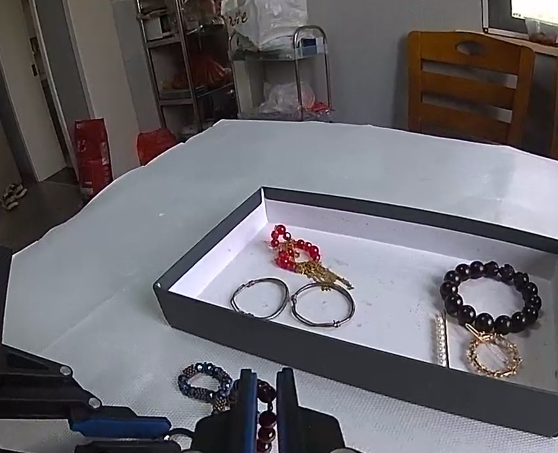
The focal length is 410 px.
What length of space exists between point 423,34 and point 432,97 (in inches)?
8.49

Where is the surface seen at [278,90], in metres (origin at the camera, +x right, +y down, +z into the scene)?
(0.000, -0.446, 1.271)

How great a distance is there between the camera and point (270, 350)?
25.7 cm

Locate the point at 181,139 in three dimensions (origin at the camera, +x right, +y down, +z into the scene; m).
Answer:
(-0.660, -0.609, 2.689)

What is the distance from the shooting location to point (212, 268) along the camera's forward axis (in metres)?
0.346

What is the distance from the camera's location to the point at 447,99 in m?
1.207

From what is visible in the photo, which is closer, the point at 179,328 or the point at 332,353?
the point at 332,353

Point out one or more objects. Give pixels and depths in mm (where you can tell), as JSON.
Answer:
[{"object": "dark tray", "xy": [333, 353], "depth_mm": 228}, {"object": "gold ring clip", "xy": [494, 356]}, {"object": "pearl pin", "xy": [442, 340], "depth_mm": 257}, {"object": "black bead bracelet", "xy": [491, 297]}, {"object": "wooden chair", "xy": [465, 84], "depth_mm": 1116}]

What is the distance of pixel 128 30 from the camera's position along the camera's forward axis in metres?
2.277

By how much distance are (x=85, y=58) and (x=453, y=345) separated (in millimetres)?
2468

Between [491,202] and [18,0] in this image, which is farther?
[18,0]

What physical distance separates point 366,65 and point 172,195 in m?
1.053

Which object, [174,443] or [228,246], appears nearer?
[174,443]

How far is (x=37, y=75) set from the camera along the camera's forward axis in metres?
2.746

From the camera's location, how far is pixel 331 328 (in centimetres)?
28.1

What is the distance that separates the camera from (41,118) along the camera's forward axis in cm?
286.7

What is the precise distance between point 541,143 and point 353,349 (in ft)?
3.857

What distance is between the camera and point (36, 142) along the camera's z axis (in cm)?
287.5
